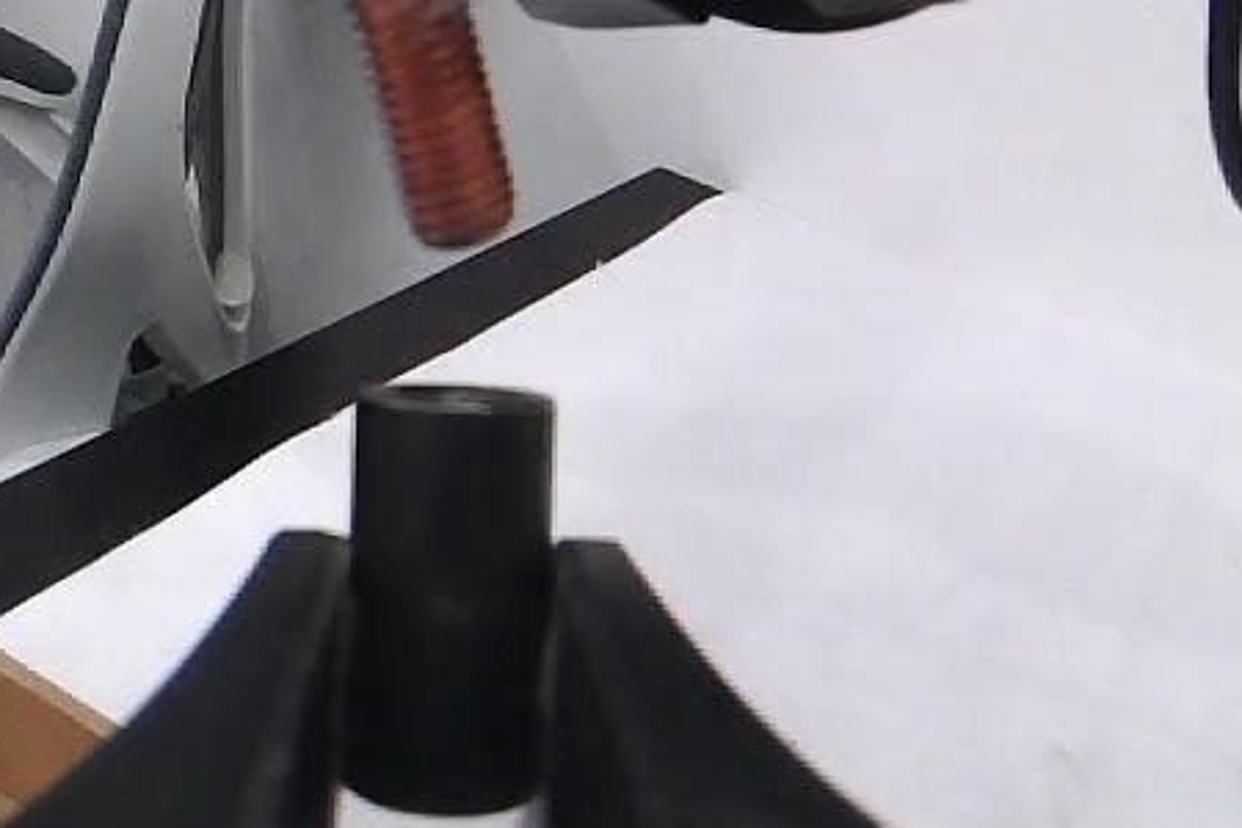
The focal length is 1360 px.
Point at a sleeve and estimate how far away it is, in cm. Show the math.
Position in the image: (451, 481)
Edges: (444, 815), (455, 385)
Size in pixels = sqrt((455 - 444)**2 + (815 - 385)**2) = 430 px
Real size ~ 3.4 cm
Distance from the camera = focal length * real size / size in pixels = 1360 * 3.4 / 430 = 10.8 cm
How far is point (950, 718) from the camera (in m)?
0.446
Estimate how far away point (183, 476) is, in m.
0.506
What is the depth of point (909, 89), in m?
0.741
